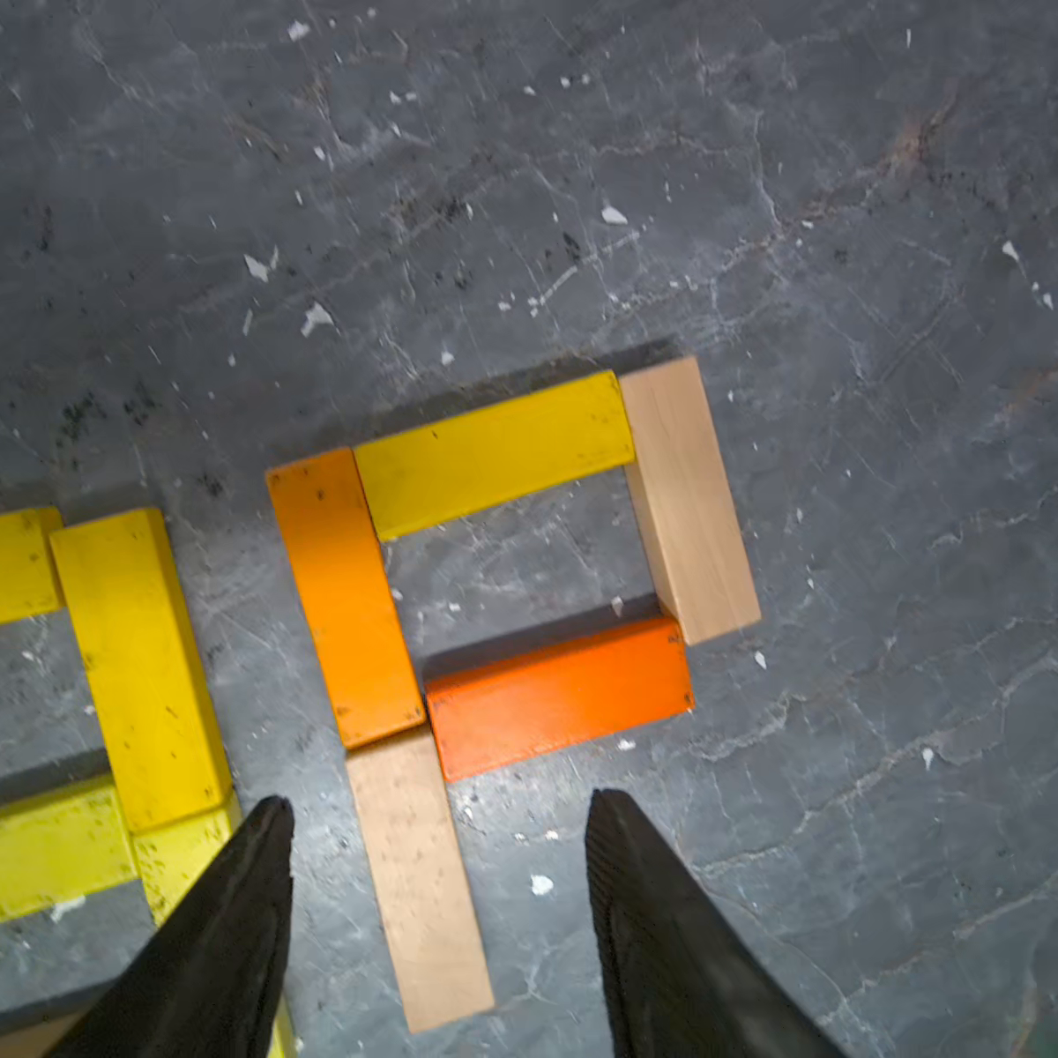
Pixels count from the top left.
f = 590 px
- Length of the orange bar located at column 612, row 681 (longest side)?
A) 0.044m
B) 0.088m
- B) 0.088m
